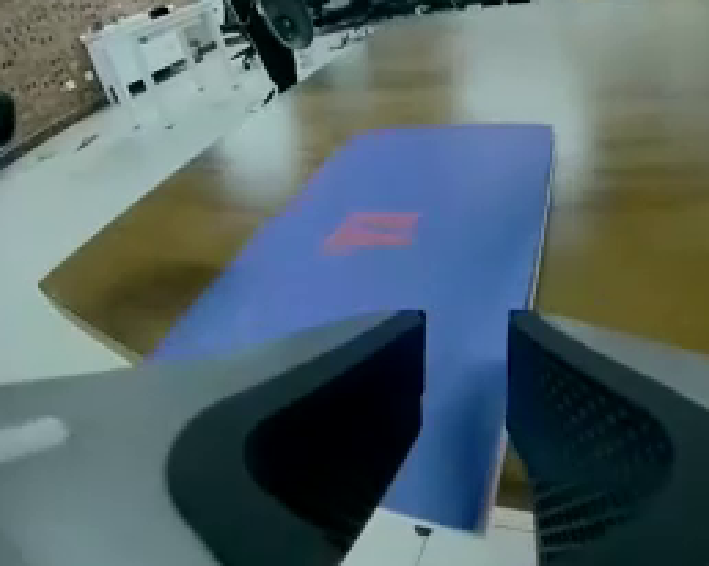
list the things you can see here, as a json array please ["gripper fingers", "flat blue rectangular item with a red mark", "shiny brown wooden surface", "white furniture in the background", "brown patterned wall", "dark round object in the background"]
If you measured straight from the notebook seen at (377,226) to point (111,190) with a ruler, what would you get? roughly 273.2 cm
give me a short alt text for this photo gripper over a flat blue item on wood
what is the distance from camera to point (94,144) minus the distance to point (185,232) By about 302.6 cm.
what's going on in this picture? a gripper with two dark-edged fingers is held over a flat blue rectangular item with a red mark on it, lying on a shiny brown wooden surface.
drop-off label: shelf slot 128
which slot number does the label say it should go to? slot 128
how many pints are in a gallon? there are 8 pints in a gallon.
